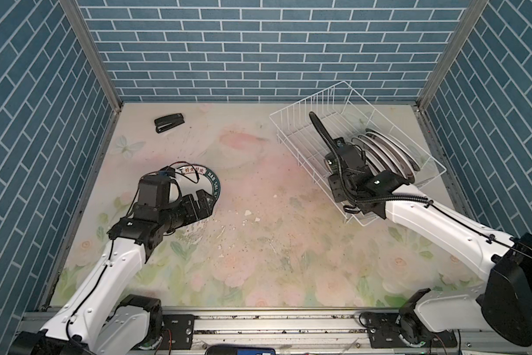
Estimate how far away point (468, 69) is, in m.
1.01
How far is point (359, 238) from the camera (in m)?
0.91
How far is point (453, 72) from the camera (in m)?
1.10
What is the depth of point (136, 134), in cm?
113.8
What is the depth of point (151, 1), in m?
0.95
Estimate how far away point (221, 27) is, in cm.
102.7
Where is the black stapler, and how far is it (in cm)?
(164, 123), 113.5 cm
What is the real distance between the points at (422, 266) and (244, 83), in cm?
81.1
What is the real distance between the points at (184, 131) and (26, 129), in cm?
47.1
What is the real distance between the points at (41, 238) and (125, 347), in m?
0.44
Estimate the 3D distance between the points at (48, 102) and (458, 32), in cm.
123.8
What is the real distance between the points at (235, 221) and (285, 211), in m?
0.15
